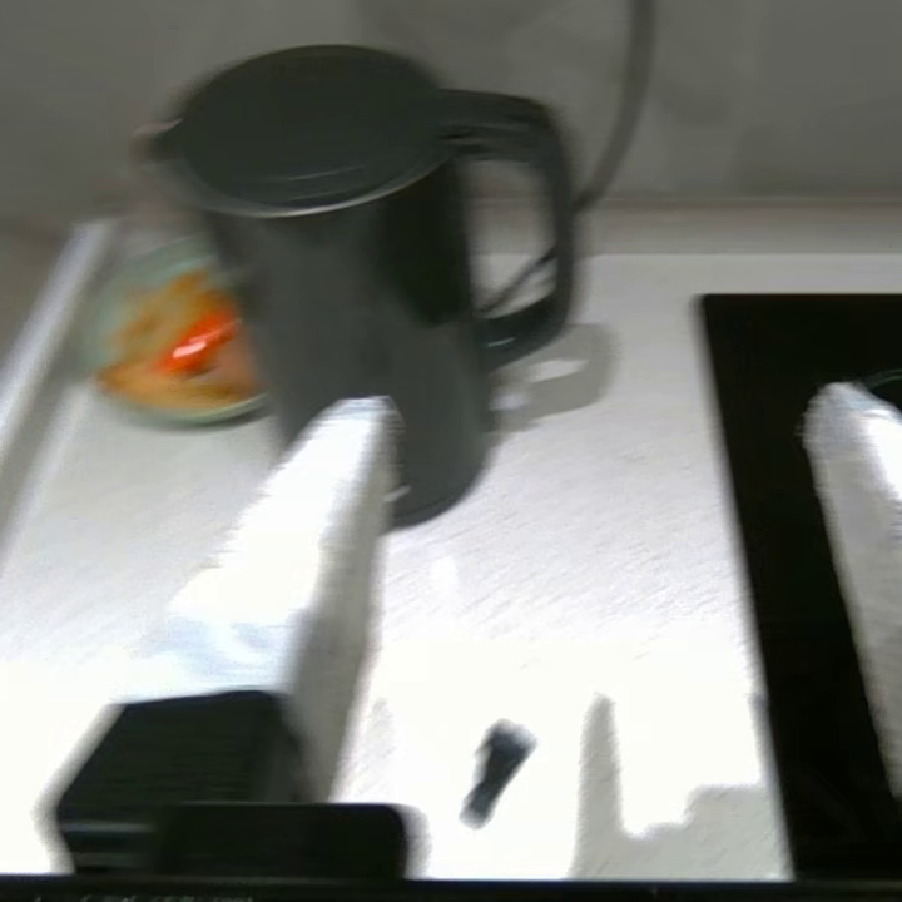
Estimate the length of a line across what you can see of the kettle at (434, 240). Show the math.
True size ≈ 17.4 cm
Edges: (249, 331), (569, 175)
Size in the image = √((569 − 249)² + (331 − 175)²) = 356 px
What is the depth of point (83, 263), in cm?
63.0
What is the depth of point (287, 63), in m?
0.40
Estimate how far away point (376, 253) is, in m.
0.37
